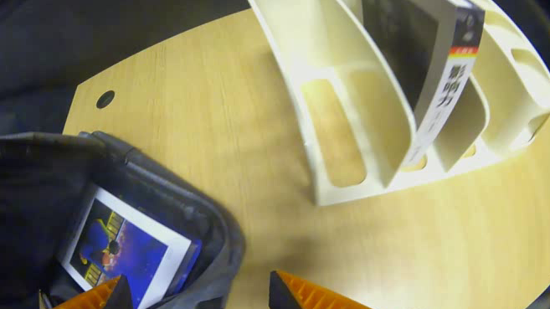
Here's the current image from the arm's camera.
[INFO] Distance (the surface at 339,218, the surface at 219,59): 378 mm
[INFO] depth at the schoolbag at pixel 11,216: 170 mm
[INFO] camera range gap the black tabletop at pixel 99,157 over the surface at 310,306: not in the image
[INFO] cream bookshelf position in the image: 362,107
